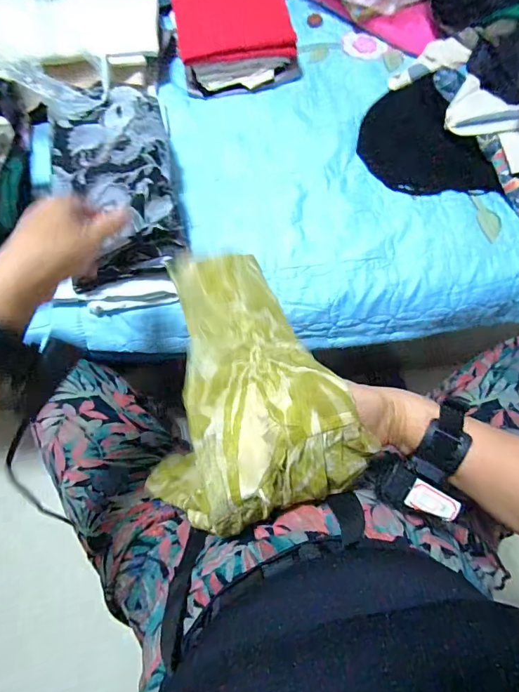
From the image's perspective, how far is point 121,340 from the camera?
0.587 metres

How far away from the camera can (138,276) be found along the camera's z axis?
1.836 feet

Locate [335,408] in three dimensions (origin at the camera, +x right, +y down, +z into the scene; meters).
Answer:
(0.062, 0.051, 0.330)

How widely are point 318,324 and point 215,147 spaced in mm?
349

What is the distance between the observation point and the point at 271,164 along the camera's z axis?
65.8 cm

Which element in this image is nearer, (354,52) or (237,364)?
(237,364)

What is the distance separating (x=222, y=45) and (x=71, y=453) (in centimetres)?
68.5

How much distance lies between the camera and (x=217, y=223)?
2.040 ft

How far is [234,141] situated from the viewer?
2.220ft

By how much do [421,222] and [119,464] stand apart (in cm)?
54.4

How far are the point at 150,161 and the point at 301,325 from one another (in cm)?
30.6

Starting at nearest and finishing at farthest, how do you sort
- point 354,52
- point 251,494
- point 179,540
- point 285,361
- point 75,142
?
point 251,494 < point 285,361 < point 179,540 < point 75,142 < point 354,52

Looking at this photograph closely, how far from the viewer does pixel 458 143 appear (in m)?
0.612

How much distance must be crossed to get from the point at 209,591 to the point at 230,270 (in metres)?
0.354

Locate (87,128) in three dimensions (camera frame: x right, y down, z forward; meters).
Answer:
(-0.250, -0.316, 0.584)

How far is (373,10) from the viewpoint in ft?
2.353

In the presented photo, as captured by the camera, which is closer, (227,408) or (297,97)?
(227,408)

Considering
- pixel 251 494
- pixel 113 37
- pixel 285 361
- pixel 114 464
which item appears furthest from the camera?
pixel 113 37

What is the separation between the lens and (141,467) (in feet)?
1.669

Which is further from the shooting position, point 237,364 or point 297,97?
point 297,97

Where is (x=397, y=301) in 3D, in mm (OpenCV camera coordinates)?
(202, -65, 591)

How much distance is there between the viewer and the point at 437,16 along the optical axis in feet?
2.228

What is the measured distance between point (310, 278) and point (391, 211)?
0.552 ft
